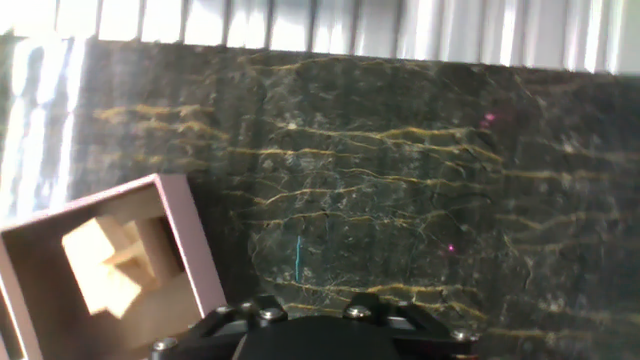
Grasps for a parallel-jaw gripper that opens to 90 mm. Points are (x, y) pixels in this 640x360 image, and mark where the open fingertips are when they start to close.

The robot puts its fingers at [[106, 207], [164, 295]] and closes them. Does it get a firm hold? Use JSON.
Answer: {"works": true}

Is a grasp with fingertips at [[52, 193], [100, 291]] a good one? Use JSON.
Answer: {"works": false, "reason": "finger_hits_object"}

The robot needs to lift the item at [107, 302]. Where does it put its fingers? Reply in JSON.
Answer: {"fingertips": [[110, 316], [113, 207]]}

